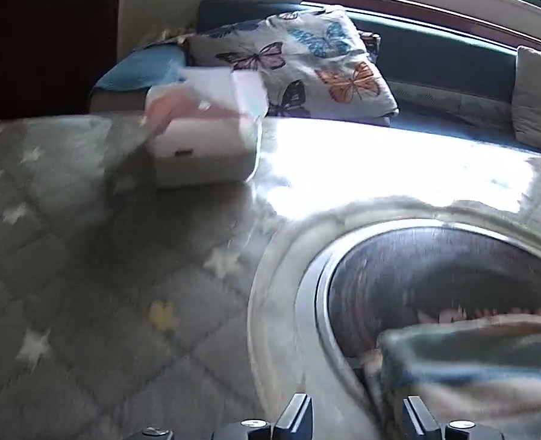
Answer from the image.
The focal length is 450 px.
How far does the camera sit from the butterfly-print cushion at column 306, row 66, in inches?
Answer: 56.2 in
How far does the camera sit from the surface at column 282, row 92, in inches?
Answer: 54.7 in
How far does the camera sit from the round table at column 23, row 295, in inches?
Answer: 9.7 in
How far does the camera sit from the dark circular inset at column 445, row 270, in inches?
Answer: 11.9 in
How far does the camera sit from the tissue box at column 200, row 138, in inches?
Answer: 13.9 in
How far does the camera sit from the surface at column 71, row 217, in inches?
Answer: 12.7 in
